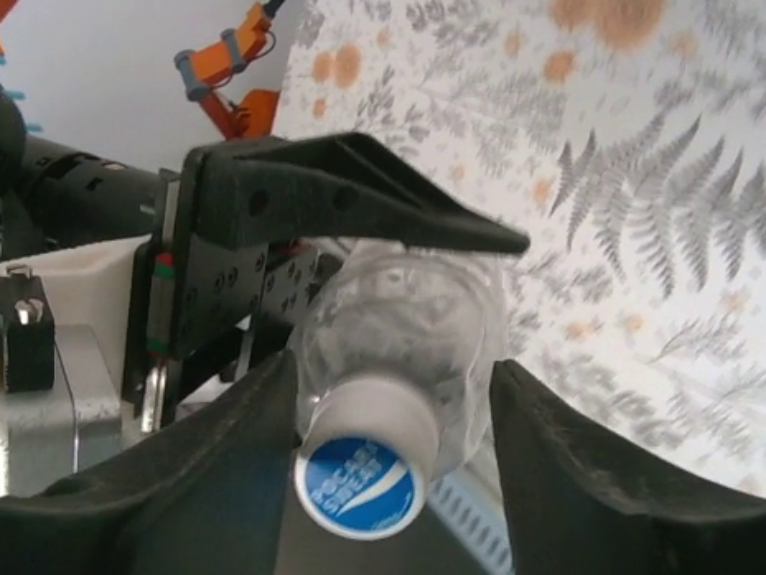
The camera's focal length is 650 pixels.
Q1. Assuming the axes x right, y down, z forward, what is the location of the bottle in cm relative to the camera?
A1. (0.0, 1.5, 16.8)

